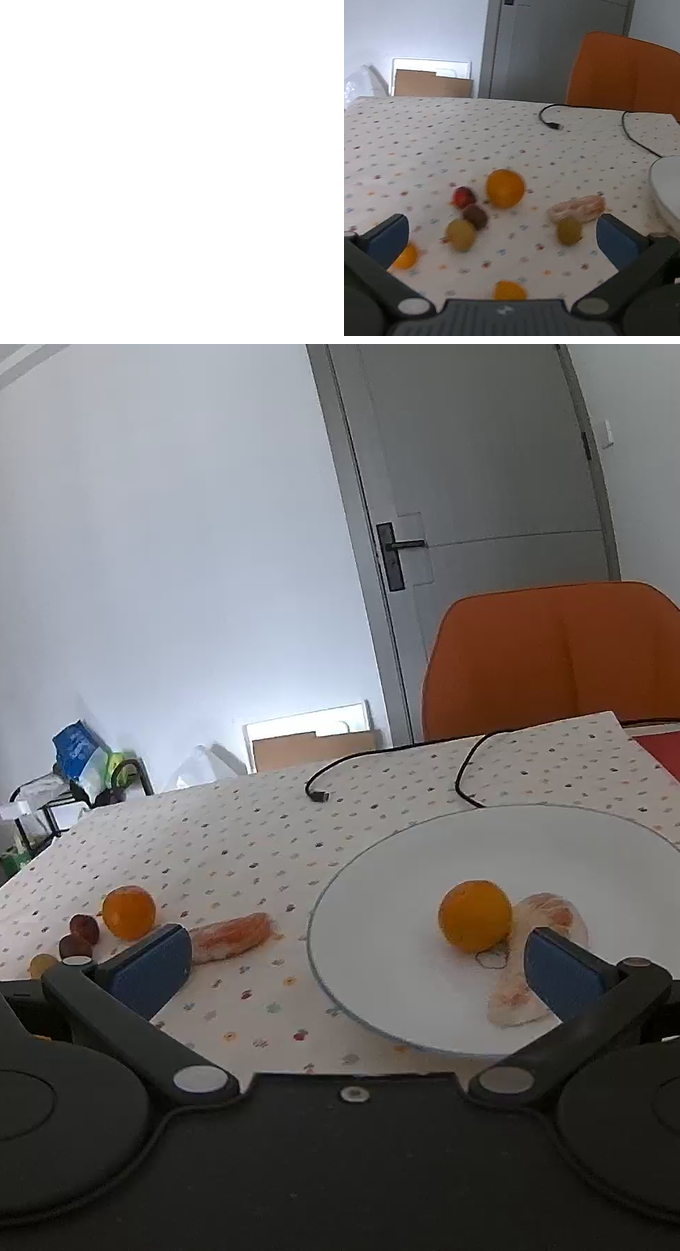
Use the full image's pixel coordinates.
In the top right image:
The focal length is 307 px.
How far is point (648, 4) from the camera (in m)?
1.47
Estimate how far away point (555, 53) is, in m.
1.74
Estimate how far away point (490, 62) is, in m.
1.72
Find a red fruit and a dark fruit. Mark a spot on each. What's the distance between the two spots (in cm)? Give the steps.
Red fruit: pixel (463, 197), depth ≈ 29.8 cm
Dark fruit: pixel (475, 216), depth ≈ 27.6 cm
Offset across the image ≈ 2.0 cm
Depth offset = 29.8 - 27.6 = 2.2 cm
Straight-line distance = sqrt(offset across the image^2 + depth offset^2) = sqrt(2.0^2 + 2.2^2) = 3.0 cm
